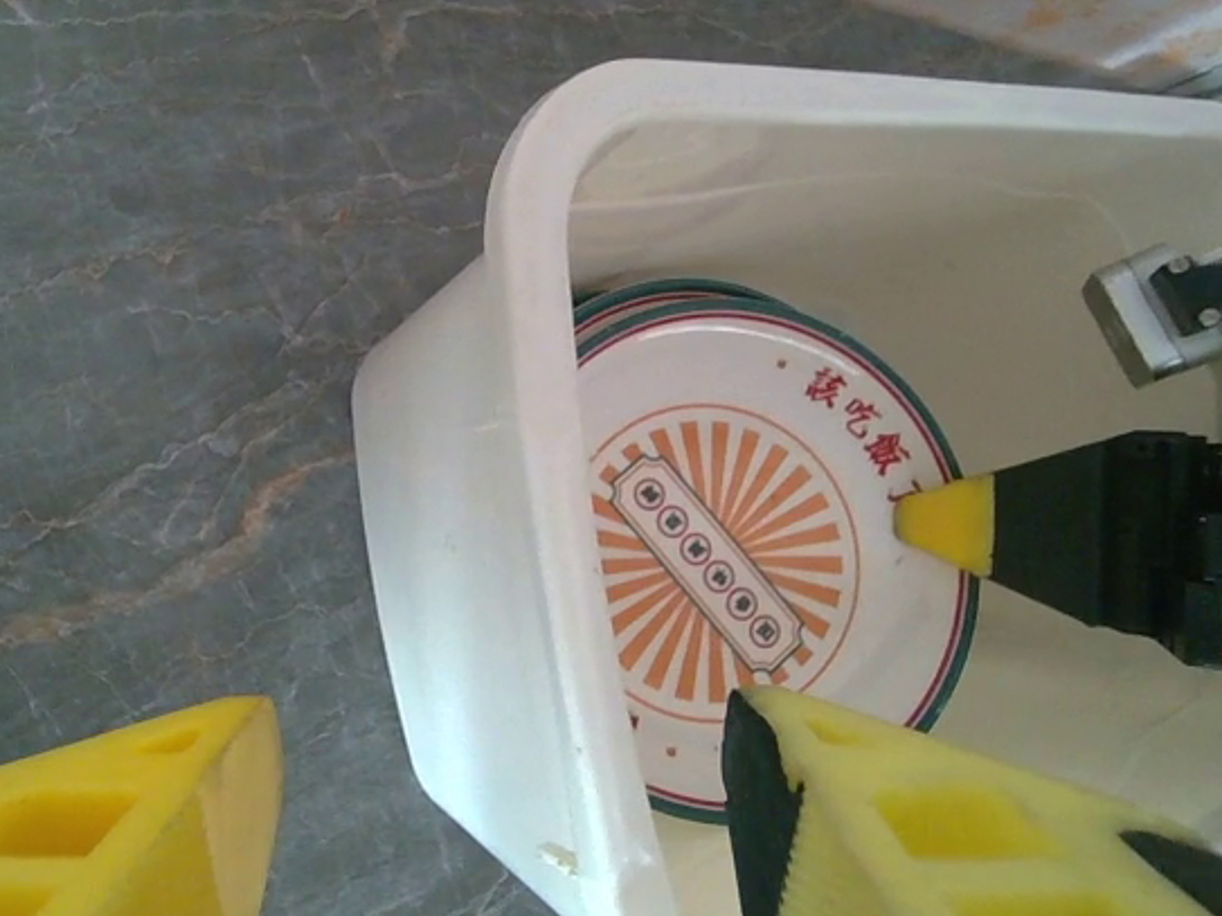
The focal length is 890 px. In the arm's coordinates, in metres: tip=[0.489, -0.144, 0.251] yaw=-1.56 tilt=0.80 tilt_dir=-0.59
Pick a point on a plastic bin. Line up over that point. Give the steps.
Plastic bin: at (457, 451)
Where the gripper would land: (165, 626)
Offset right in the image: about 0.057 m
Offset up in the image: about 0.048 m
Image right, in the arm's axes = (cos(yaw), sin(yaw)) = (cos(-1.56), sin(-1.56)) = (0.011, -1.000)
Image up, in the arm's axes = (-sin(yaw), cos(yaw)) = (1.000, 0.011)
Move = offset right * image right + offset up * image up = 0.057 * (0.011, -1.000) + 0.048 * (1.000, 0.011) = (0.049, -0.056) m
New position = tip + move = (0.489, -0.144) + (0.049, -0.056) = (0.538, -0.200) m
Distance to move = sqrt(0.049^2 + (-0.056)^2) = 0.074 m
Lined up already (within 0.02 m)? 0.074 >= 0.02, so no
